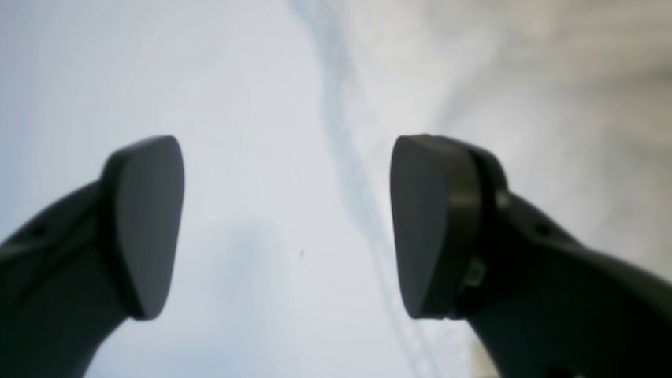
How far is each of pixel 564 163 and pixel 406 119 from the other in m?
0.065

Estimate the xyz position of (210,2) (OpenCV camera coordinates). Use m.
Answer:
(-0.068, -0.101, 0.226)

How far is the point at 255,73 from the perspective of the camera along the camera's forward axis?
218 millimetres

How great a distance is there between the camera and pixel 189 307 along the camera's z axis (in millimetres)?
235

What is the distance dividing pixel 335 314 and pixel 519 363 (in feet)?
0.439

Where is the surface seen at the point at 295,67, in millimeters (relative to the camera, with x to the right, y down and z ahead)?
(-21, -60, 211)

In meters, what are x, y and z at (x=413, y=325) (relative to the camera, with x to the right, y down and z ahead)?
(0.034, 0.061, 0.195)

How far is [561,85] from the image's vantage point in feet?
0.580

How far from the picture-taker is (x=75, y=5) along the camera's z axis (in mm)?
260

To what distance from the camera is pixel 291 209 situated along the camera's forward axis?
213 mm

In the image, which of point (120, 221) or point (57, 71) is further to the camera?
point (57, 71)

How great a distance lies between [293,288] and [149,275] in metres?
0.128

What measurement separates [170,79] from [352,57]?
0.107 m

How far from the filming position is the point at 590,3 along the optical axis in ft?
0.568

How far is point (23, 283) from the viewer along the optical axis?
0.201ft

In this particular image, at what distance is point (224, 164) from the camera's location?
8.86 inches

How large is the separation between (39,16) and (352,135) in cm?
23.6

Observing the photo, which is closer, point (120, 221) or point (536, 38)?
point (120, 221)

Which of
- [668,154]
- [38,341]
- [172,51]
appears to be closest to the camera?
[38,341]

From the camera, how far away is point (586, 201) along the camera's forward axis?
175 millimetres

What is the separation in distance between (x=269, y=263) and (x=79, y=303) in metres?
0.146

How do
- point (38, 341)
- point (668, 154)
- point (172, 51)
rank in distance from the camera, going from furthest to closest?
point (172, 51) → point (668, 154) → point (38, 341)

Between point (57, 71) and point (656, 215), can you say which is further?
point (57, 71)
